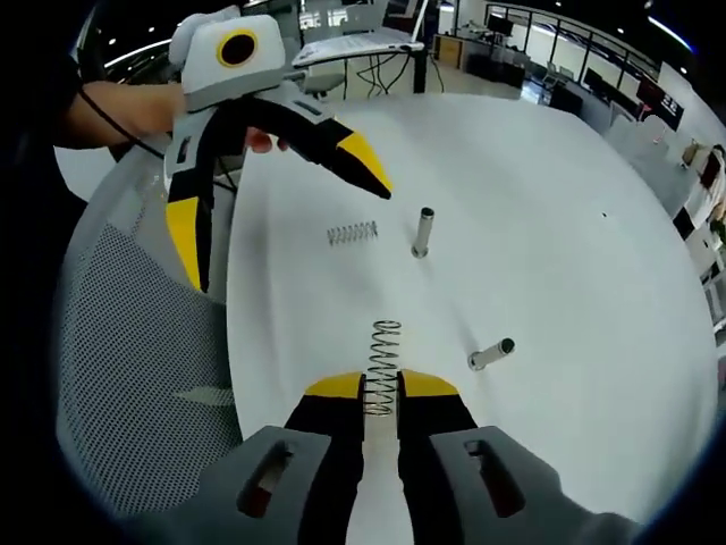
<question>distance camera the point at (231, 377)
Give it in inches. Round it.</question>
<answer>7 in</answer>
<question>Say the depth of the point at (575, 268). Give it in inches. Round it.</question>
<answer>9 in</answer>
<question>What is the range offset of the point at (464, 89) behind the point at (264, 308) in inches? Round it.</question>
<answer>92 in</answer>
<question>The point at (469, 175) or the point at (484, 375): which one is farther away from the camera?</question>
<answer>The point at (469, 175)</answer>
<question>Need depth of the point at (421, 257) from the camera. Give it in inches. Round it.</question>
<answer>9 in</answer>
